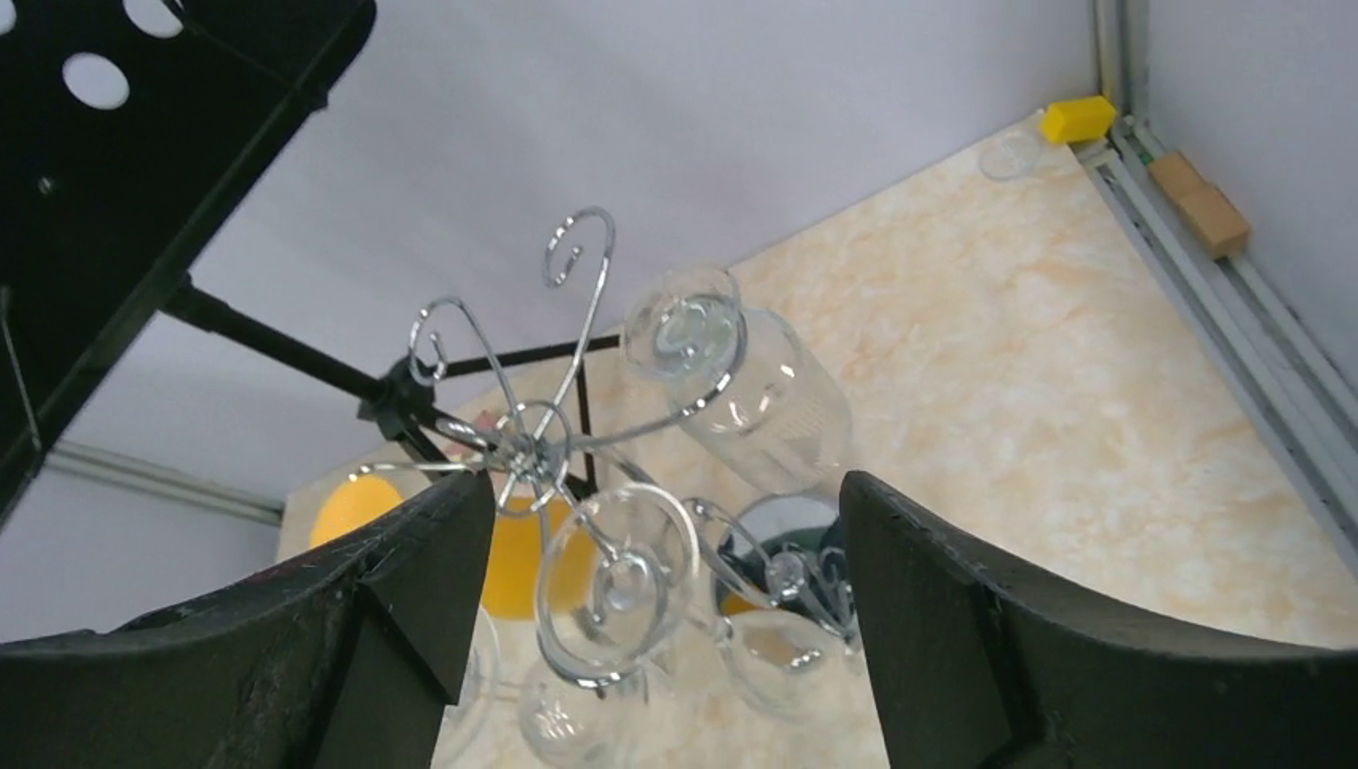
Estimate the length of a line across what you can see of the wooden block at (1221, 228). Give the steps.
True size ≈ 5.9 cm
Opposite edges: (1193, 191), (1238, 251)
Size in pixels = √((1238 - 1193)² + (251 - 191)²) = 75 px
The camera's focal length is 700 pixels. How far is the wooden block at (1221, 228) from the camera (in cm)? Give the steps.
Depth = focal length × true size / size in pixels = 700 × 5.9 / 75 = 55.1 cm
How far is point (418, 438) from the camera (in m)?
0.511
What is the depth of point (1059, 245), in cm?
56.8
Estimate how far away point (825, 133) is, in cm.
62.6
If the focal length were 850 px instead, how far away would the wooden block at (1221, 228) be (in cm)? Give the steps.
Depth = focal length × true size / size in pixels = 850 × 5.9 / 75 = 66.9 cm
